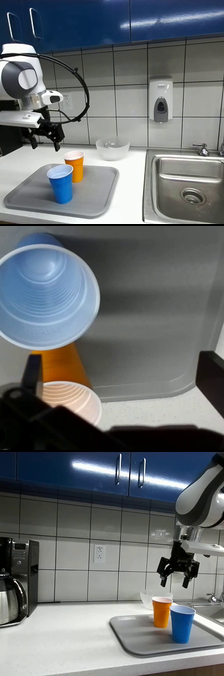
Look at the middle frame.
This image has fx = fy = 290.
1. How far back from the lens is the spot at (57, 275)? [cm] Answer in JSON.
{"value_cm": 32.8}
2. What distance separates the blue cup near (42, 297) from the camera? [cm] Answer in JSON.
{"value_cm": 30.6}
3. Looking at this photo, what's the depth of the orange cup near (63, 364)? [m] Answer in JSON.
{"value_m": 0.310}
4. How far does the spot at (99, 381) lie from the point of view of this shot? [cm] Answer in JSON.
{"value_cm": 44.5}
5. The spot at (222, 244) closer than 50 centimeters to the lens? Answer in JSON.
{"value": true}
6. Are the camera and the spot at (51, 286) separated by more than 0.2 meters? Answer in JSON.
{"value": true}
